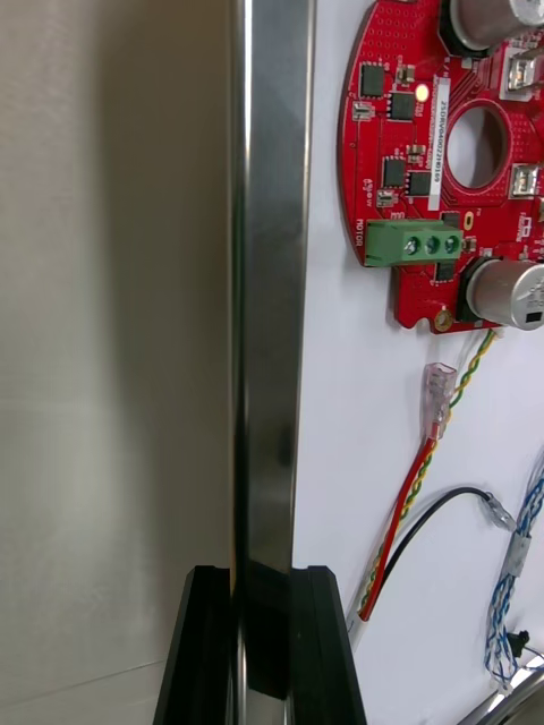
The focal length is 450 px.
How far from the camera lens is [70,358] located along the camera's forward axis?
0.358 ft

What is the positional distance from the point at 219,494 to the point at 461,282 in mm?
106

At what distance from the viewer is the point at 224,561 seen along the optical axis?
14.6cm

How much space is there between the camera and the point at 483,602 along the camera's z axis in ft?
0.74

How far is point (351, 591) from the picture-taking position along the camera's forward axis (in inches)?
7.18

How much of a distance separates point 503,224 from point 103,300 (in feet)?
0.43

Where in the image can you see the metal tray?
(273, 282)

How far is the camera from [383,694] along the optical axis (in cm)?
21.5

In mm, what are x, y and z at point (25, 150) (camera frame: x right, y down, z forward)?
(-50, -45, 93)

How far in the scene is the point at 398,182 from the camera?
0.429ft

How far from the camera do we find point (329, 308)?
0.14 meters

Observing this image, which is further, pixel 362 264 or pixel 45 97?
pixel 362 264

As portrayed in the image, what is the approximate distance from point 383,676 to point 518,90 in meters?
0.25

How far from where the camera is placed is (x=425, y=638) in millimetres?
215

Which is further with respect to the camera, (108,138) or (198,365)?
(198,365)

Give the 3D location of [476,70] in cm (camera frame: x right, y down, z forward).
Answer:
(6.3, -8.6, 13.0)

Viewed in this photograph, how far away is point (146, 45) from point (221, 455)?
106 millimetres

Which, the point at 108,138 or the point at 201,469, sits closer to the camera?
the point at 108,138
